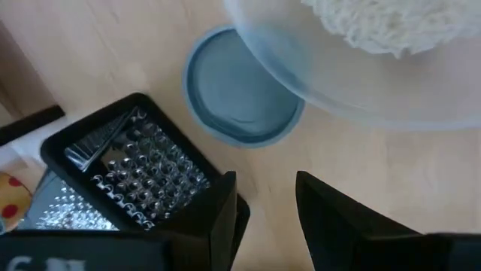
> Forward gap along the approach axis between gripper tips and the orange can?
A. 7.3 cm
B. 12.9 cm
B
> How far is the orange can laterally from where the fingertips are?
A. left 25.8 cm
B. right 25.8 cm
A
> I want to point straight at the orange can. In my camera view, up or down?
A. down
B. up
A
